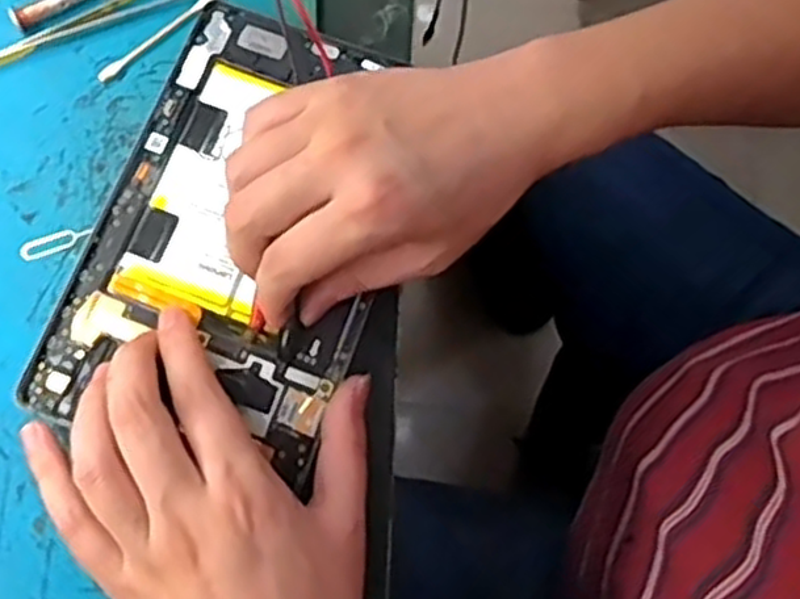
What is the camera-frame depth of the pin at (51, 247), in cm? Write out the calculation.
Edges: (18, 254), (91, 231)
Physical size across the line of sight: about 3.5 cm
Size in the image = sqrt((91 - 18)^2 + (254 - 231)^2) = 77 px
Focal length: about 860 px
Depth = focal length * physical size / size in the image = 860 * 3.5 / 77 = 39.1 cm
